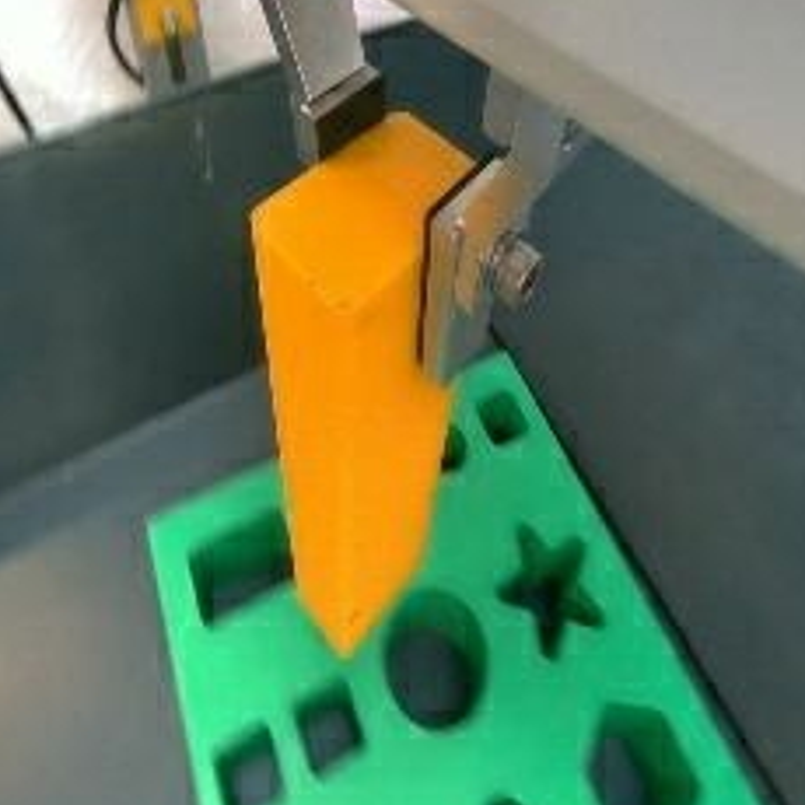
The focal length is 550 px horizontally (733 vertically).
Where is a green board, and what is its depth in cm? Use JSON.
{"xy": [523, 691], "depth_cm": 26.3}
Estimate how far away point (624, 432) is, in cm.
35.1
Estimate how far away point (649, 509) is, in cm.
33.9
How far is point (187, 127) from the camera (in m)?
0.305
